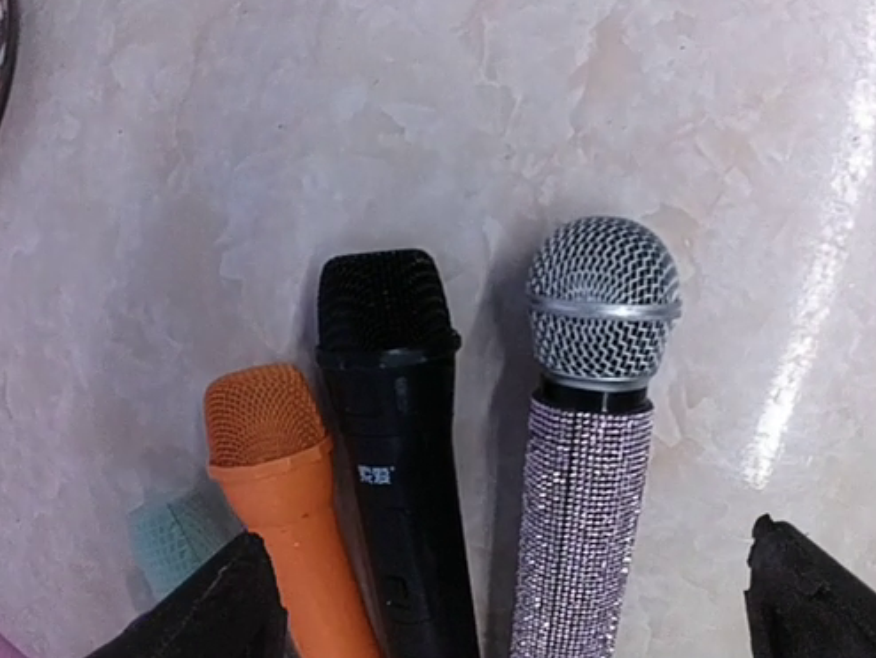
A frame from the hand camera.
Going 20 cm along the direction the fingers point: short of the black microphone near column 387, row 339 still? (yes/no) No
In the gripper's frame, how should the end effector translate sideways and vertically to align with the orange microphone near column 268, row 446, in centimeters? It's 8.2 cm to the left and 5.9 cm down in the gripper's frame.
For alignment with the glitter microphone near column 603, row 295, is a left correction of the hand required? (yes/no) No
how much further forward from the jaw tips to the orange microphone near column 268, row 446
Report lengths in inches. Around 3.5 in forward.
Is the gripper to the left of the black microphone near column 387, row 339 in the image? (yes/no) No
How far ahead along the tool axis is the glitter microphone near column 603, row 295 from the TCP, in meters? 0.093 m ahead.
